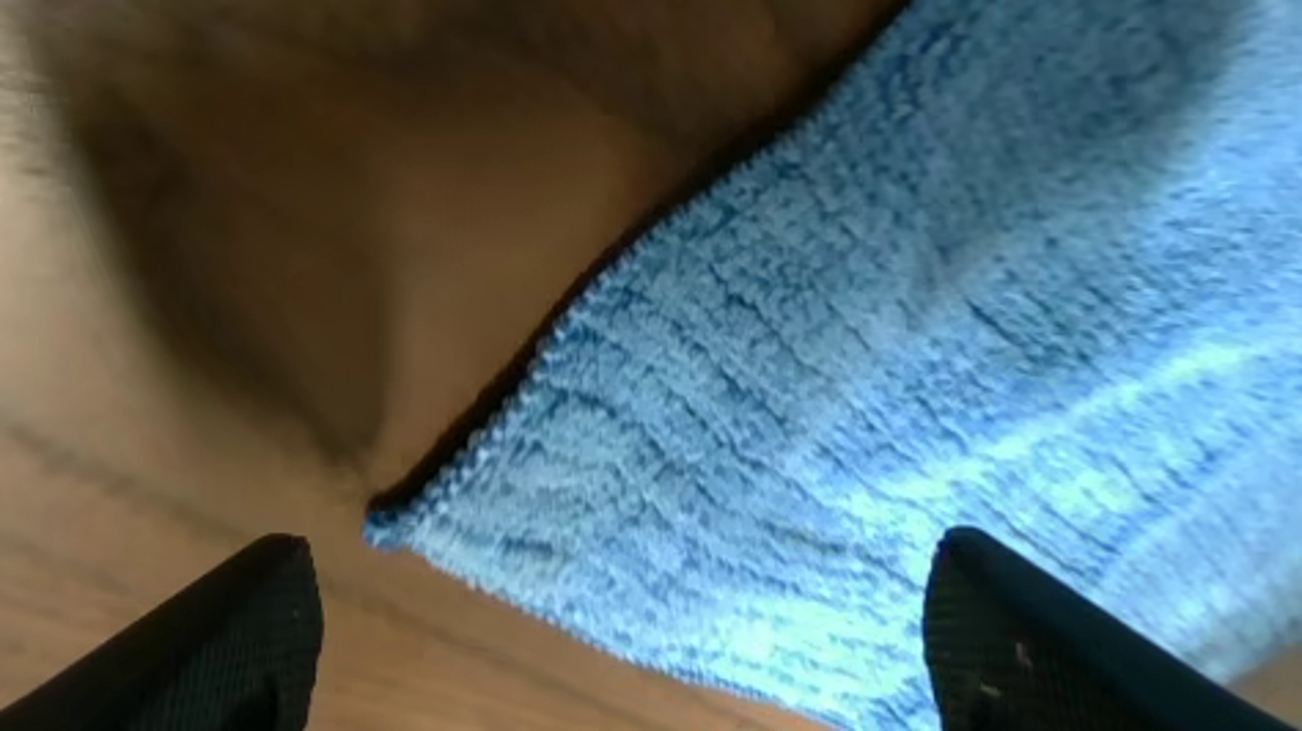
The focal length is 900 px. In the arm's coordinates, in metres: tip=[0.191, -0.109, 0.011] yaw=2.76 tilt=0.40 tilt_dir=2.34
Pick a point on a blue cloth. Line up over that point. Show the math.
Blue cloth: at (1058, 309)
Where the gripper would land: (531, 430)
Error right in the image ~ 0.085 m
Error up in the image ~ -0.002 m
Image right, in the arm's axes = (cos(yaw), sin(yaw)) = (cos(2.76), sin(2.76)) = (-0.928, 0.372)
Image up, in the arm's axes = (-sin(yaw), cos(yaw)) = (-0.372, -0.928)
Move = error right * image right + error up * image up = 0.085 * (-0.928, 0.372) + (-0.002) * (-0.372, -0.928) = (-0.078, 0.033) m
New position = tip + move = (0.191, -0.109) + (-0.078, 0.033) = (0.113, -0.076) m
Distance to move = sqrt((-0.078)**2 + 0.033**2) = 0.085 m
Lined up already (within 0.02 m)? 0.085 >= 0.02, so no
